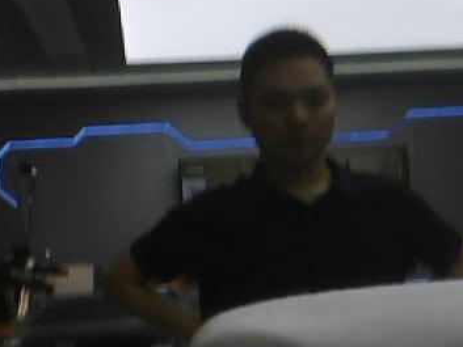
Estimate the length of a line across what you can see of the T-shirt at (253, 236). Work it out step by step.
Physical span: about 43.4 cm
Edge pixels: (134, 259), (427, 204)
Span in pixels = sqrt((427 - 134)^2 + (259 - 204)^2) = 298 px
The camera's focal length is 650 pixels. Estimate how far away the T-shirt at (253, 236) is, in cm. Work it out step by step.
Distance = focal length * physical span / span in pixels = 650 * 43.4 / 298 = 94.7 cm
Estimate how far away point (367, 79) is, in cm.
515.3
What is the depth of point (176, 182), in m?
5.05
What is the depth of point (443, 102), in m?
5.09
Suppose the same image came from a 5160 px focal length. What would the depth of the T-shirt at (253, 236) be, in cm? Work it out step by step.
Distance = focal length * physical span / span in pixels = 5160 * 43.4 / 298 = 751.5 cm
